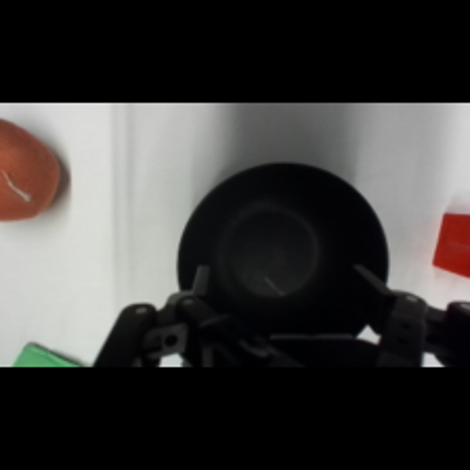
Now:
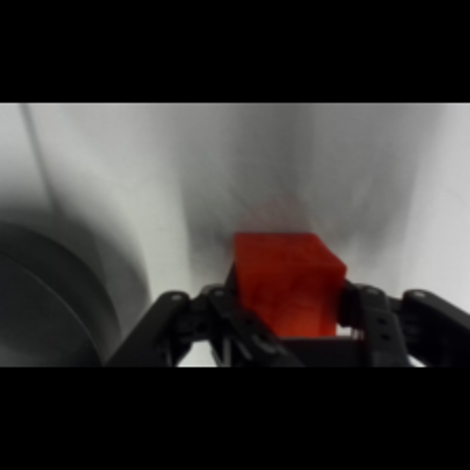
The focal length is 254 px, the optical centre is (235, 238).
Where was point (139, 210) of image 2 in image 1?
[367, 192]
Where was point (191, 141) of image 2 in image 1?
[411, 153]
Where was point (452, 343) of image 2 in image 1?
on the gripper
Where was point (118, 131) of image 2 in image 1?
[368, 143]
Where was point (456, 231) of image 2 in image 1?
out of view
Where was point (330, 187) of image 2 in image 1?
out of view
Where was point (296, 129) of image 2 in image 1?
out of view
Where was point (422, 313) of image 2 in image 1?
on the gripper
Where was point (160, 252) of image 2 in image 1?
hidden
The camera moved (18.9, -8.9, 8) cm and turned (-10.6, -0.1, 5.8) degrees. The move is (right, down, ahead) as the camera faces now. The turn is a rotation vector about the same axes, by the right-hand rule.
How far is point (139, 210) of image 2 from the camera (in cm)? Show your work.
Same point in image 1: (367, 192)
Lens distortion: small
With the camera's turn undone = (367, 192) rotated by (10.6, 0.1, -5.8) degrees = (367, 127)
Parallax in x = 367 − 139 = 228 px
Pixels from centre = 367 − 235 = 132 px
Depth = (focal length × move right − pixels from centre × move ahead) ÷ parallax = (254 × 18.9 − 132 × 8) ÷ 228 = (4800.6 − 1056) ÷ 228 = 3744.6 ÷ 228 = 16.4 cm
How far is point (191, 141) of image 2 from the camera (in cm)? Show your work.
Same point in image 1: (411, 153)
Lens distortion: small
With the camera's turn undone = (411, 153) rotated by (10.6, 0.1, -5.8) degrees = (415, 77)
Parallax in x = 415 − 191 = 224 px
Pixels from centre = 415 − 235 = 180 px
Depth = (focal length × move right − pixels from centre × move ahead) ÷ parallax = (254 × 18.9 − 180 × 8) ÷ 224 = (4800.6 − 1440) ÷ 224 = 3360.6 ÷ 224 = 15.0 cm
